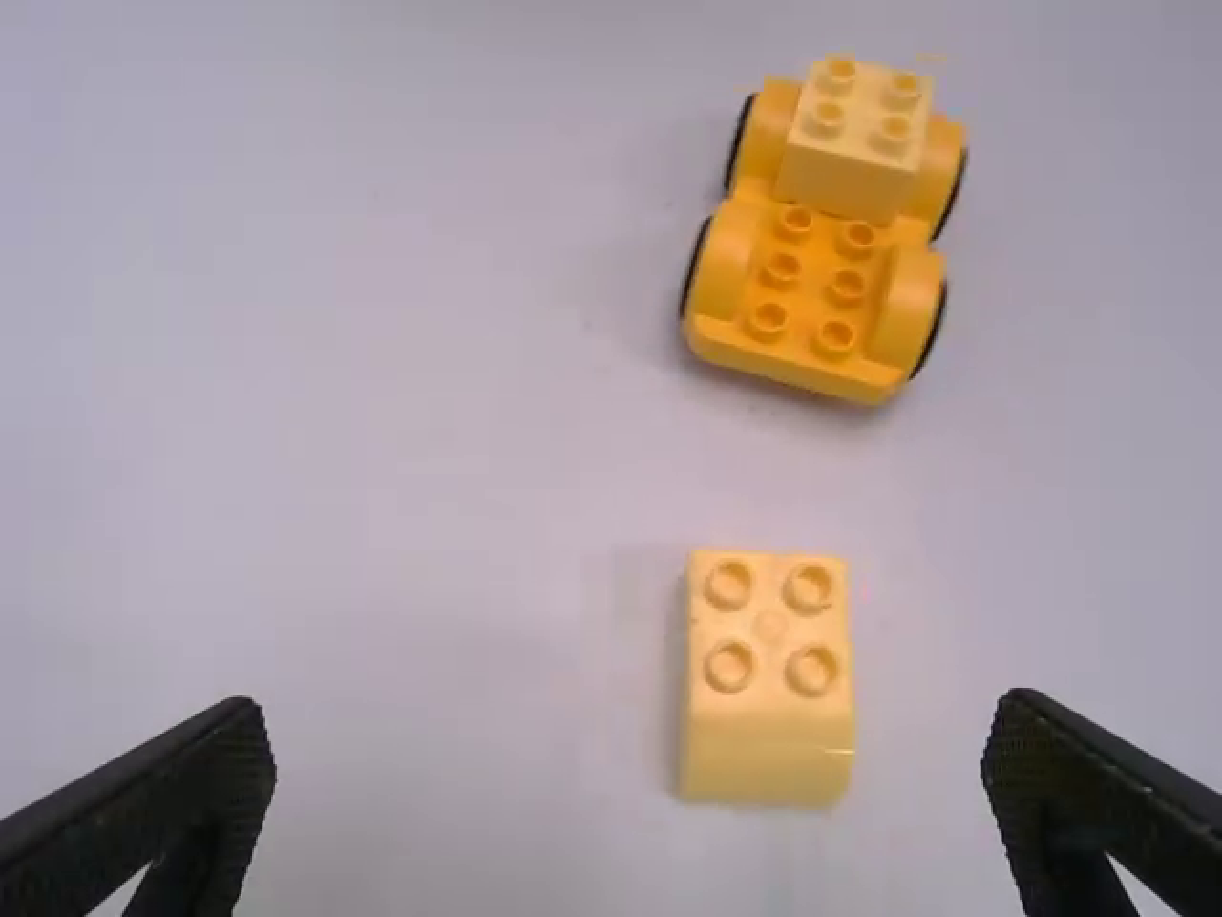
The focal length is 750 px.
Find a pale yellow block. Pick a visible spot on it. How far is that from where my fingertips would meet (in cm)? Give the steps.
Where the fingertips would meet: at (631, 736), depth ≈ 9.5 cm
Pale yellow block: at (854, 144), depth ≈ 17.7 cm
Ahead = object depth - fingertip depth = 17.7 - 9.5 = 8.2 cm
Right of the fingertips ≈ 5.4 cm
Down from the fingertips ≈ -11.1 cm
Straight-line distance = √(ahead² + right² + down²) = √(8.2² + 5.4² + (-11.1)²) = 14.8 cm
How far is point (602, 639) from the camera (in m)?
0.164
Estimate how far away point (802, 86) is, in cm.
18.4
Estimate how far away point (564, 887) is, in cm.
14.3
